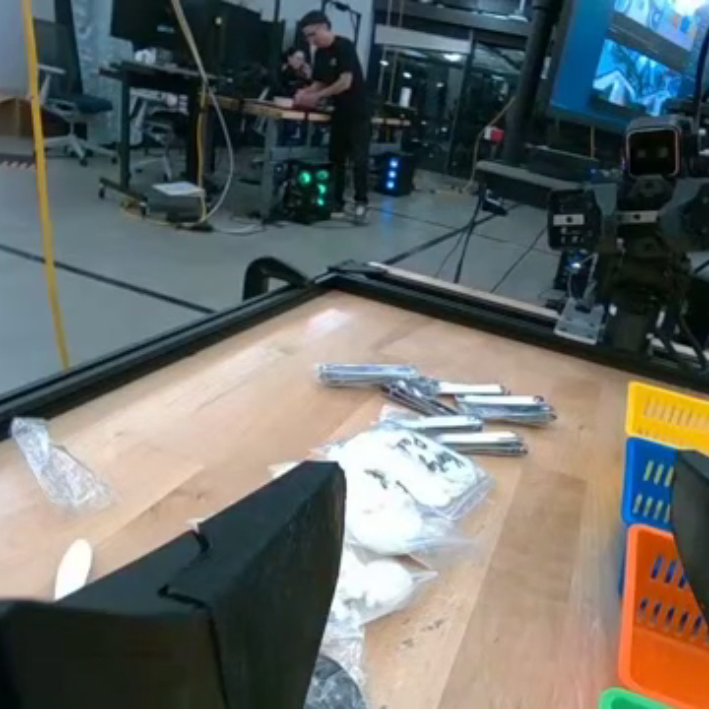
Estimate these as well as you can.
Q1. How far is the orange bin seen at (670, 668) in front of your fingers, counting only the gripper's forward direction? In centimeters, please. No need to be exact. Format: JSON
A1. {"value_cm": 16}

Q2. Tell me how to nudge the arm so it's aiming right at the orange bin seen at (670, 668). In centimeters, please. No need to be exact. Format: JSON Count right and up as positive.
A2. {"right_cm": 11, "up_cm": -21}

